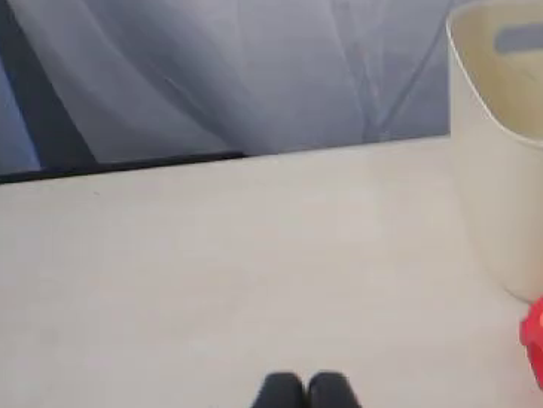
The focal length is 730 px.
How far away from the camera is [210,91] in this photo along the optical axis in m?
0.91

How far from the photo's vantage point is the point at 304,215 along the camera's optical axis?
2.082 feet

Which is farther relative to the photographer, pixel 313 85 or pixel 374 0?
pixel 313 85

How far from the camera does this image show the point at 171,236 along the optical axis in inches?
24.92

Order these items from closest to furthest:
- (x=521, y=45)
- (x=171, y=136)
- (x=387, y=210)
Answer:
(x=387, y=210), (x=521, y=45), (x=171, y=136)

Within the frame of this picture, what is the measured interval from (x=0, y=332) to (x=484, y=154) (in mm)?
377

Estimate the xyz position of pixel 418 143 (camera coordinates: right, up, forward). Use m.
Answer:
(0.144, 0.059, 0.711)

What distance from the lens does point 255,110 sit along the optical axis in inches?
35.49

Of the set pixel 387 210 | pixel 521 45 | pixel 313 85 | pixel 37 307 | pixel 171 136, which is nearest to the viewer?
pixel 37 307

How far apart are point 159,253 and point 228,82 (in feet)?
1.09

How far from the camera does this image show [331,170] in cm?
68.8

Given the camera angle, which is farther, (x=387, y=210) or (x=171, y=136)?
(x=171, y=136)

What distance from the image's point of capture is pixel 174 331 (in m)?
0.54

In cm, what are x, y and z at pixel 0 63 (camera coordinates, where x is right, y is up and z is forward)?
(-37.0, 19.2, 103.4)

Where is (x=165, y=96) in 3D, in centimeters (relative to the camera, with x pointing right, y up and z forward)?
(-13.4, 13.7, 94.1)

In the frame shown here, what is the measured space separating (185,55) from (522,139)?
535mm

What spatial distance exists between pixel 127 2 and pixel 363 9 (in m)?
0.27

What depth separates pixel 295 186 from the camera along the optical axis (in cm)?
67.2

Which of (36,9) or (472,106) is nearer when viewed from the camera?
(472,106)

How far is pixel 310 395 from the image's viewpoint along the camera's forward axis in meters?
0.11

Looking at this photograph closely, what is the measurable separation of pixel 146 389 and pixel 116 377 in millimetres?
26

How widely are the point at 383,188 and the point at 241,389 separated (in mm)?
249

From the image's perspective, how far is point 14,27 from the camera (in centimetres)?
96.6
